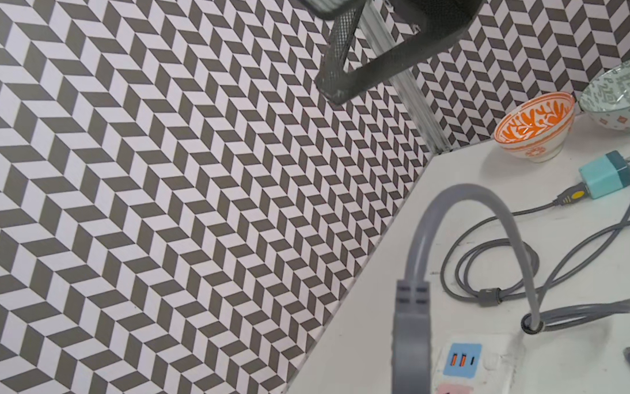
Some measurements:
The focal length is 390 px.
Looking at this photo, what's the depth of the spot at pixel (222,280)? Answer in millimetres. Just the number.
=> 547
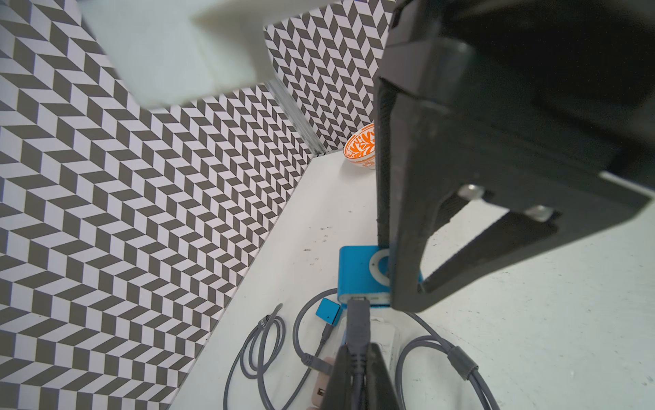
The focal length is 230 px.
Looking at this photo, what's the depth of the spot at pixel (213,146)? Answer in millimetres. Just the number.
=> 490
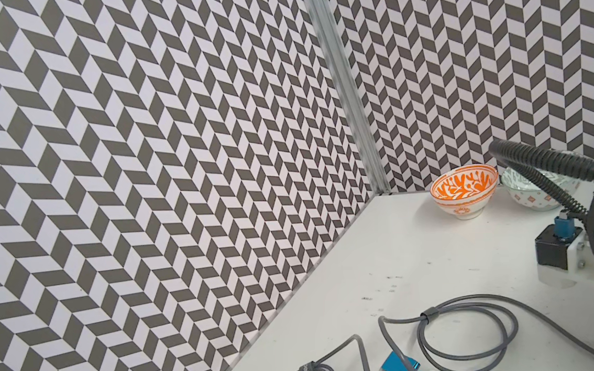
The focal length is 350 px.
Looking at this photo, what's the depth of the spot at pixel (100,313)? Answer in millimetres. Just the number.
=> 454
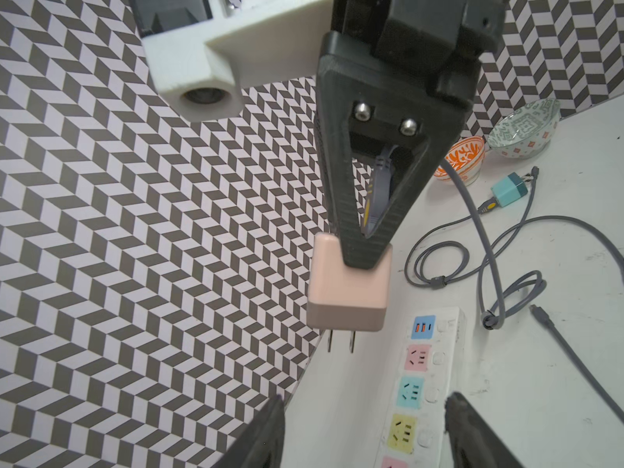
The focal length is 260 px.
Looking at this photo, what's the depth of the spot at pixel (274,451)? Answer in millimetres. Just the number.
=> 77
